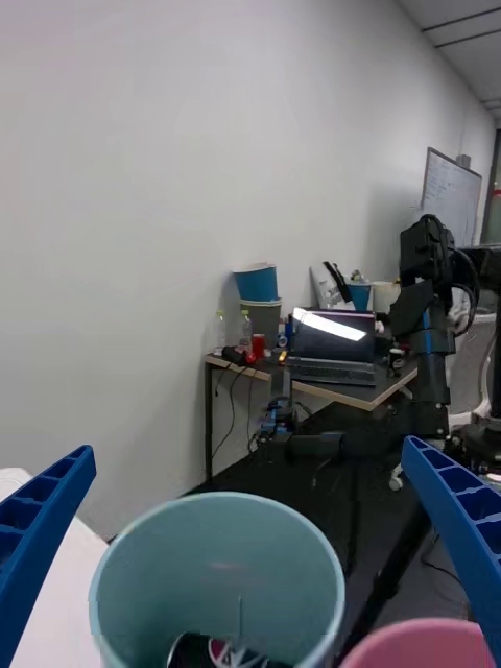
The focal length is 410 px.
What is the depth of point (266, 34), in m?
1.80
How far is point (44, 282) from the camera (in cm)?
125.6
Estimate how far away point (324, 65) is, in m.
2.17
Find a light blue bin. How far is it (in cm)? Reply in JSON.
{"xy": [291, 590], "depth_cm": 31.6}
